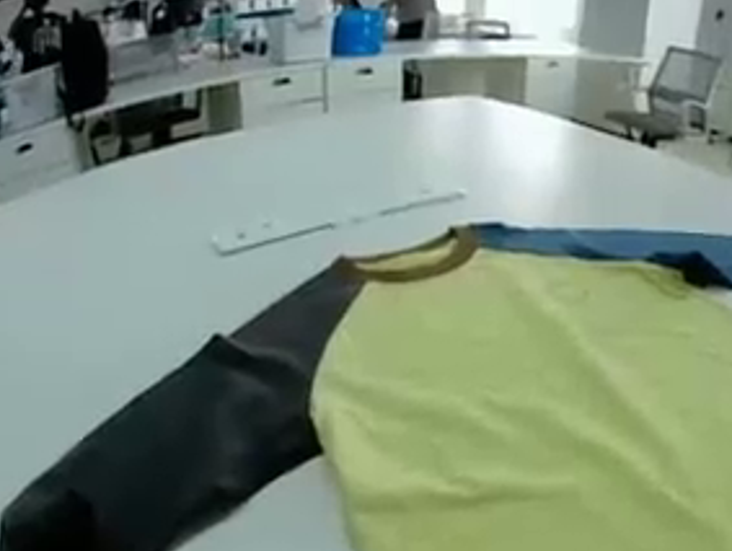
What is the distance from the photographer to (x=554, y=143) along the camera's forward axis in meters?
0.882

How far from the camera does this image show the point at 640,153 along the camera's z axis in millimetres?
832

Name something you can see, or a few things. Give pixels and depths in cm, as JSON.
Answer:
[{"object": "yellow garment", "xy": [614, 487], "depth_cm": 24.3}]

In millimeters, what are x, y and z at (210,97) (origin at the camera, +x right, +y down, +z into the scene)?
(-864, -944, 2746)

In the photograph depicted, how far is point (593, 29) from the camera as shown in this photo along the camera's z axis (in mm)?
4090

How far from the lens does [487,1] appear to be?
570.6cm

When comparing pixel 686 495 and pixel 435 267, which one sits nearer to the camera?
pixel 686 495

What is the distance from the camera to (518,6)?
5348 millimetres

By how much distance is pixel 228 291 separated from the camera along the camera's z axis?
1.574 feet

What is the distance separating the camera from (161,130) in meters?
3.129

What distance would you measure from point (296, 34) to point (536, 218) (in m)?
2.217

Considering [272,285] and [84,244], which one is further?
[84,244]

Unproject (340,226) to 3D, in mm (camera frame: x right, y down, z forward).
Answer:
(-29, -53, 590)

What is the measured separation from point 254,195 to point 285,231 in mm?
147

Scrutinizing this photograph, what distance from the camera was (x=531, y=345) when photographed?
362 mm

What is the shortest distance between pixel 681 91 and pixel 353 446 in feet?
11.305

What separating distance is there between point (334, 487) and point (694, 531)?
0.186m

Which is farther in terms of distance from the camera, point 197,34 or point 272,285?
point 197,34
